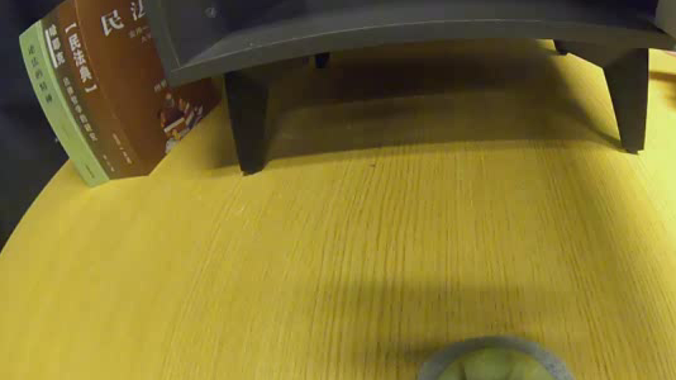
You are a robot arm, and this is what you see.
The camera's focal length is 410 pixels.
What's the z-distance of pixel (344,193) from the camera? 12.1 inches
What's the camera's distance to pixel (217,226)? 12.6 inches
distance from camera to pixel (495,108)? 14.1 inches
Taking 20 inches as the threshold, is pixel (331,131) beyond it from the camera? No
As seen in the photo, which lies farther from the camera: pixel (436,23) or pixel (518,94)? Pixel (518,94)
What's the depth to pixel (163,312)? 10.4 inches
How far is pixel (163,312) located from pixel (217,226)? 3.4 inches
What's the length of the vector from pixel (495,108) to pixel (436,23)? 6.2 inches
